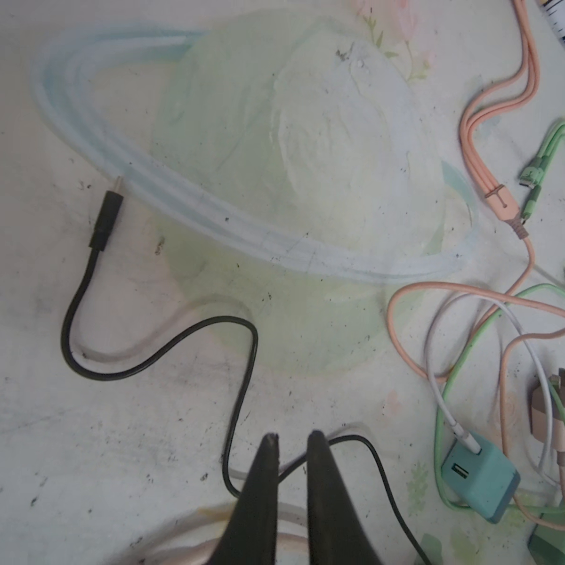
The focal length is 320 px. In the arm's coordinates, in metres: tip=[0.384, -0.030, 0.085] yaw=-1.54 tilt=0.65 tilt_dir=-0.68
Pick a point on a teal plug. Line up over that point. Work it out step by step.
Teal plug: at (552, 542)
Going straight down, the gripper lands at: (225, 381)
Offset right in the picture ≈ 0.295 m
Offset up in the picture ≈ -0.173 m
Picture right, in the arm's axes = (cos(yaw), sin(yaw)) = (cos(-1.54), sin(-1.54)) = (0.031, -1.000)
Picture up, in the arm's axes = (-sin(yaw), cos(yaw)) = (1.000, 0.031)
Move = offset right × picture right + offset up × picture up = 0.295 × (0.031, -1.000) + (-0.173) × (1.000, 0.031) = (-0.164, -0.300) m
Target = tip + move = (0.384, -0.030) + (-0.164, -0.300) = (0.220, -0.330) m
Distance to move = √((-0.164)² + (-0.300)²) = 0.342 m
Lined up before moving (within 0.02 m)? 0.342 ≥ 0.02, so no
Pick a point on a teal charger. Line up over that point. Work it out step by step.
Teal charger: at (480, 475)
Going straight down, the gripper lands at: (225, 381)
Offset right in the picture ≈ 0.170 m
Offset up in the picture ≈ -0.077 m
Picture right, in the arm's axes = (cos(yaw), sin(yaw)) = (cos(-1.54), sin(-1.54)) = (0.031, -1.000)
Picture up, in the arm's axes = (-sin(yaw), cos(yaw)) = (1.000, 0.031)
Move = offset right × picture right + offset up × picture up = 0.170 × (0.031, -1.000) + (-0.077) × (1.000, 0.031) = (-0.072, -0.172) m
Target = tip + move = (0.384, -0.030) + (-0.072, -0.172) = (0.312, -0.202) m
Distance to move = √((-0.072)² + (-0.172)²) = 0.186 m
Lined up before moving (within 0.02 m)? 0.186 ≥ 0.02, so no
